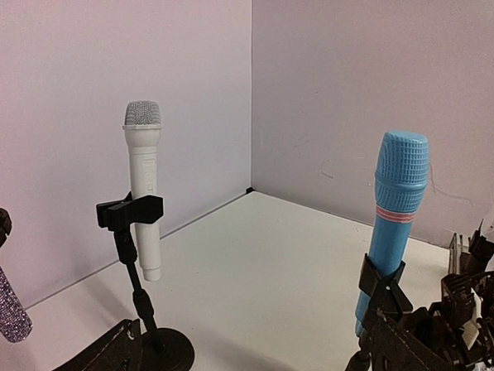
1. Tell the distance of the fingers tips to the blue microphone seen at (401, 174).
About 16.2 cm
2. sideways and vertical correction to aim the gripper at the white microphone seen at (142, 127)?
13.0 cm left, then 2.9 cm up
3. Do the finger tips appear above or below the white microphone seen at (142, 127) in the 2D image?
Below
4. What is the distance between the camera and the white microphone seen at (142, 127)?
About 29.5 cm
